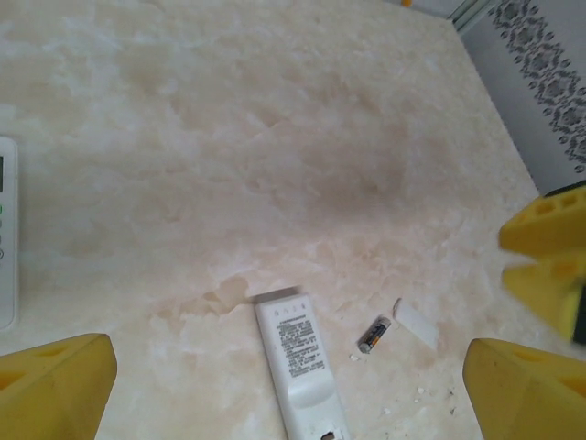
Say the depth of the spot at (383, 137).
Approx. 18.3 inches.
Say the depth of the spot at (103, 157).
Approx. 11.3 inches.
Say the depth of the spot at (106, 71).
Approx. 12.5 inches.
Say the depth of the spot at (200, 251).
Approx. 11.7 inches.
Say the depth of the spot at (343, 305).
Approx. 13.4 inches.
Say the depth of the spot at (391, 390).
Approx. 13.1 inches.
